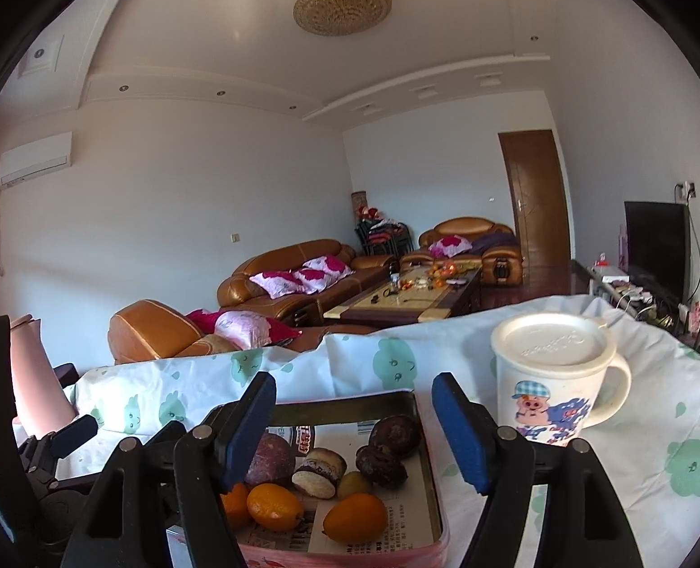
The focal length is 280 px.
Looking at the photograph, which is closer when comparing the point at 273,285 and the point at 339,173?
the point at 273,285

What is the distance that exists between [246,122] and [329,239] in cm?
205.4

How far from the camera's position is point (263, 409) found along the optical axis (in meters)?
0.09

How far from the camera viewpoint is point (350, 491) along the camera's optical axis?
0.486 ft

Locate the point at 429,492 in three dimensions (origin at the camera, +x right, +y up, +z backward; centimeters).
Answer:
(5.6, -14.6, -14.8)

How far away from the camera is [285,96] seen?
2.94 m

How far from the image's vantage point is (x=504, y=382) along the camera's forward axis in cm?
15.9

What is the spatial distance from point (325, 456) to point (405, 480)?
0.07 m

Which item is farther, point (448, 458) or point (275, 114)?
point (275, 114)

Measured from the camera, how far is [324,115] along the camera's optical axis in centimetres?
366.2

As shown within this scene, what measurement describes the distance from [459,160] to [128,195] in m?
4.24

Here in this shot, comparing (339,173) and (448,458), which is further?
(339,173)

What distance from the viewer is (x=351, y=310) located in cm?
170.2

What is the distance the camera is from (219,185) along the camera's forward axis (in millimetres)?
2626

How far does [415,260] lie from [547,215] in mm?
2238

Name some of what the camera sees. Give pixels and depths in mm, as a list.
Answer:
- tin (409, 511): 137 mm

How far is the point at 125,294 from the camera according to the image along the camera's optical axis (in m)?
1.77

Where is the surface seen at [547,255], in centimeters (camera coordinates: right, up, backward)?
(297.5, 49.3, -339.2)
